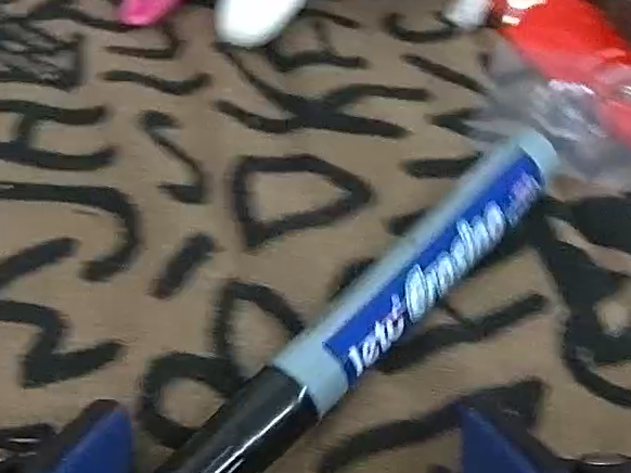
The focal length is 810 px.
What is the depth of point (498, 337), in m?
0.18
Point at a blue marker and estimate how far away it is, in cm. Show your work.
Pixel: (453, 238)
Opposite edges: (323, 316), (371, 366)
Size in the image = sqrt((371 - 323)^2 + (366 - 316)^2) = 69 px
Real size ≈ 1.4 cm
Depth = focal length * real size / size in the image = 810 * 1.4 / 69 = 16.4 cm
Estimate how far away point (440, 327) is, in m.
0.18
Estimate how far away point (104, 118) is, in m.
0.21
